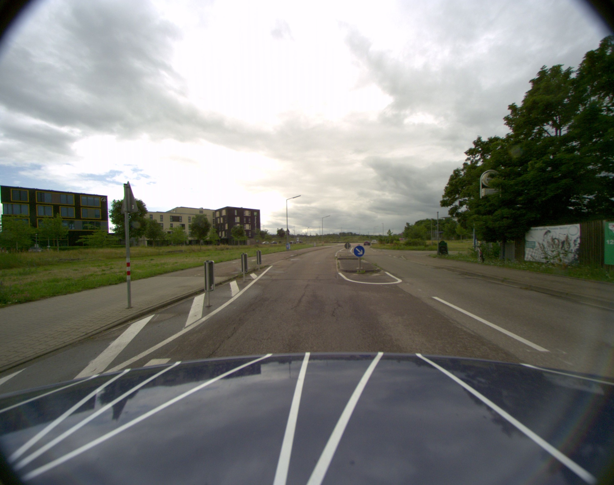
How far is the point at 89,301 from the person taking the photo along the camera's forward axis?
6.30 meters

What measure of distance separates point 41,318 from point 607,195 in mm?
21630

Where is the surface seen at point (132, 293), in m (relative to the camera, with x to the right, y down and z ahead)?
(-5.83, 1.62, 7.16)

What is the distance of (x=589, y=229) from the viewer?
812cm

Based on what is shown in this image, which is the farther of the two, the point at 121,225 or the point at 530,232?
the point at 121,225

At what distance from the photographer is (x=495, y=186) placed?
35.6 ft

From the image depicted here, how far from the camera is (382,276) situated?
32.5ft

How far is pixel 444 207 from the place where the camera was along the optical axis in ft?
73.9

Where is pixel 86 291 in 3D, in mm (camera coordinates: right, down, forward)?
(-7487, 1576, 7291)

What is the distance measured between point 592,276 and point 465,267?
16.4ft

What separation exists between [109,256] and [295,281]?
24.7 m

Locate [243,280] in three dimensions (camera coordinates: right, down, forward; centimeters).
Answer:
(-289, 161, 960)

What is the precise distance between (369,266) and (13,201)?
84024mm

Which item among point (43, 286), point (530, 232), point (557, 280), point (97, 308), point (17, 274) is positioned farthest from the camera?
point (17, 274)

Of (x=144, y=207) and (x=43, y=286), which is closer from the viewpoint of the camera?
(x=43, y=286)

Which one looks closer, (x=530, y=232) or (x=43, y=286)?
(x=43, y=286)

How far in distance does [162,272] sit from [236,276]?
418 centimetres

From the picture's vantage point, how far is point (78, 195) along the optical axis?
58.8 meters

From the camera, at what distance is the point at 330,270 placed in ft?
41.8

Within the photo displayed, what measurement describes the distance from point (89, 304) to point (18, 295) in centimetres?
298

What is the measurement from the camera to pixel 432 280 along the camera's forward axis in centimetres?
886

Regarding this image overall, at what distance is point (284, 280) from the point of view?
9365 mm

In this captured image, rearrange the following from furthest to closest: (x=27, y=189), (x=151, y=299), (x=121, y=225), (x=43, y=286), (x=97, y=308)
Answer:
(x=27, y=189)
(x=121, y=225)
(x=43, y=286)
(x=151, y=299)
(x=97, y=308)
